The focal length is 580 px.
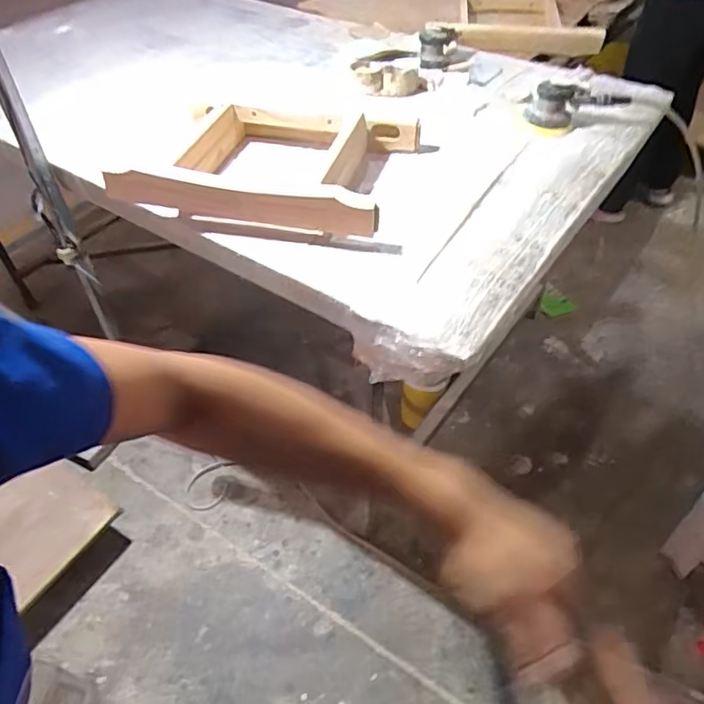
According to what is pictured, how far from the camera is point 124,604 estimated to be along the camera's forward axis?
54.46 inches

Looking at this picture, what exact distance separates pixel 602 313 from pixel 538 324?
0.722 ft

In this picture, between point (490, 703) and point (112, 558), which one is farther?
point (112, 558)

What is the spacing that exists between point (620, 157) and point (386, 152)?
483 millimetres

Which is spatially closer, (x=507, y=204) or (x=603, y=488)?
(x=507, y=204)

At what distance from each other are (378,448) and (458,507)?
69 mm

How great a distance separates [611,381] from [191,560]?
1.296 metres

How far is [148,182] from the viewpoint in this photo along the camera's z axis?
3.400 ft

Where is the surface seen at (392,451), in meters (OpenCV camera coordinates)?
(0.030, 0.072, 0.420)

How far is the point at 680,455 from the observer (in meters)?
1.476

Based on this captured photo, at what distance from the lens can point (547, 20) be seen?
6.338 feet

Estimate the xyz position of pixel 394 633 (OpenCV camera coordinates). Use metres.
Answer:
(0.095, 0.636, 1.309)

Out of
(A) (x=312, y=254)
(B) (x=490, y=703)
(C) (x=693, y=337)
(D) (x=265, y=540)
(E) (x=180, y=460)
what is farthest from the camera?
(C) (x=693, y=337)

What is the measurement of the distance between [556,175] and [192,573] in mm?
1227

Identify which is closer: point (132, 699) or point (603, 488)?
point (132, 699)

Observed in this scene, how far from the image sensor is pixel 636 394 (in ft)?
5.606

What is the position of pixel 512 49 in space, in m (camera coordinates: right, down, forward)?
(0.503, -0.946, 1.809)

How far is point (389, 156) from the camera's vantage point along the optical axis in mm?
1243

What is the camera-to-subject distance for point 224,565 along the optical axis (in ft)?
4.728

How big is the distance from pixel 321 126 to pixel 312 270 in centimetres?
33.5

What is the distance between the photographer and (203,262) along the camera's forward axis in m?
2.265

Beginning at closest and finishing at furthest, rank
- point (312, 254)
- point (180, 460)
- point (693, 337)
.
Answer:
1. point (312, 254)
2. point (180, 460)
3. point (693, 337)

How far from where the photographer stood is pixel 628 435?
5.202 ft
